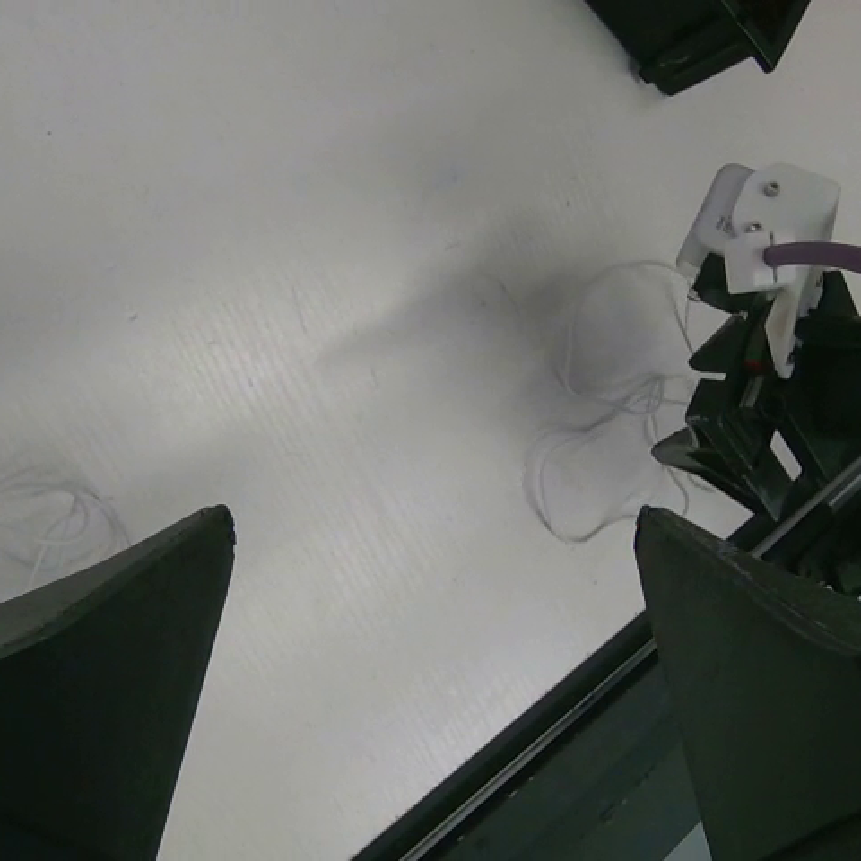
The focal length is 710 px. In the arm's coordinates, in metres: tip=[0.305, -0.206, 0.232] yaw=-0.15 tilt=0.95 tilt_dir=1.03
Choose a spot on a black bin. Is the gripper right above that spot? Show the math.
Black bin: at (680, 43)
Spot straight below the gripper: (226, 464)
Offset right in the image ≈ 0.246 m
Offset up in the image ≈ 0.239 m
Image right, in the arm's axes = (cos(yaw), sin(yaw)) = (cos(-0.15), sin(-0.15)) = (0.989, -0.149)
Image up, in the arm's axes = (-sin(yaw), cos(yaw)) = (0.149, 0.989)
Move = offset right × image right + offset up × image up = 0.246 × (0.989, -0.149) + 0.239 × (0.149, 0.989) = (0.279, 0.200) m
New position = tip + move = (0.305, -0.206) + (0.279, 0.200) = (0.584, -0.006) m
Length of the move = √(0.279² + 0.200²) = 0.343 m
Lined up (within 0.02 m)? 0.343 ≥ 0.02, so no
